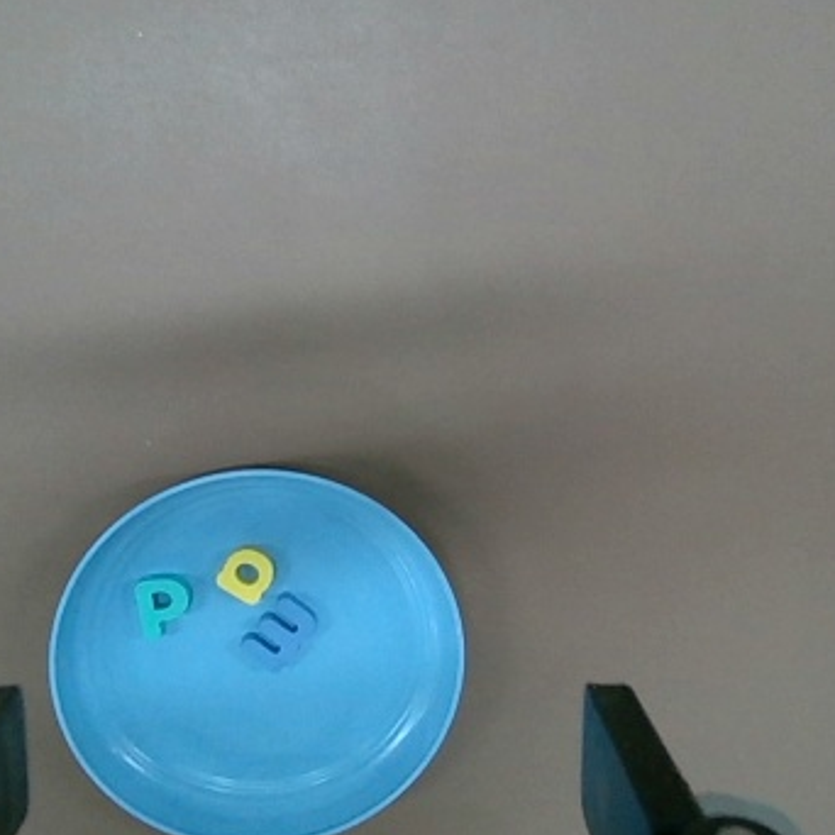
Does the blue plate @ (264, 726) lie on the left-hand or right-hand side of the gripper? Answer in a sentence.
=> Relative to my fingers, the blue plate @ (264, 726) is on my left.
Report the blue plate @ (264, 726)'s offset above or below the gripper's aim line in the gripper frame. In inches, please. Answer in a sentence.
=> The up/down offset of the blue plate @ (264, 726) from the tool axis, in the end effector's frame, is 6.2 inches down.
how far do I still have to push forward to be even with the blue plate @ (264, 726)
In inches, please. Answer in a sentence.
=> In the gripper's forward direction, the gap from the tips to the blue plate @ (264, 726) measures 11.8 inches.
